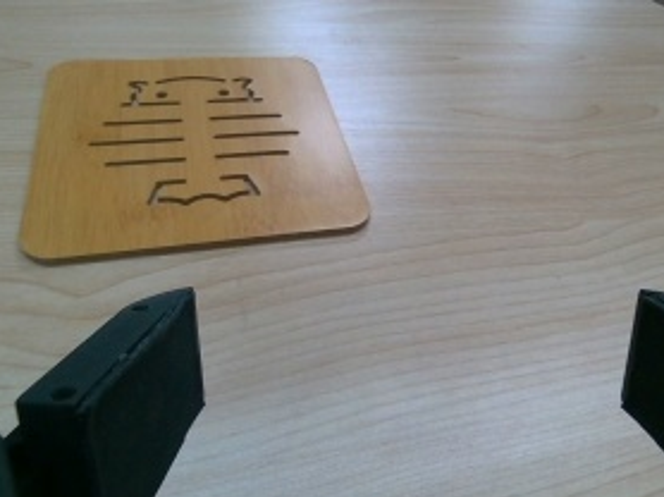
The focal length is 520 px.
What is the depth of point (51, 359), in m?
0.17
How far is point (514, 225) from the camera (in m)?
0.24
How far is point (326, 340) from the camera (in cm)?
18.9
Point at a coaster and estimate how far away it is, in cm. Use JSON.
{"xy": [194, 156], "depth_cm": 23.8}
